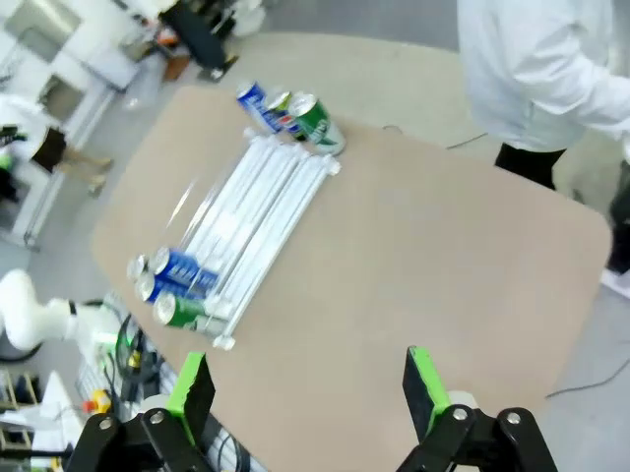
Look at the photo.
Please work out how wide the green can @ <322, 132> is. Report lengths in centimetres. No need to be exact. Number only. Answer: 5
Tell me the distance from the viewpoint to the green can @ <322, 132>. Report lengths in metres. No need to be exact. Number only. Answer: 0.58
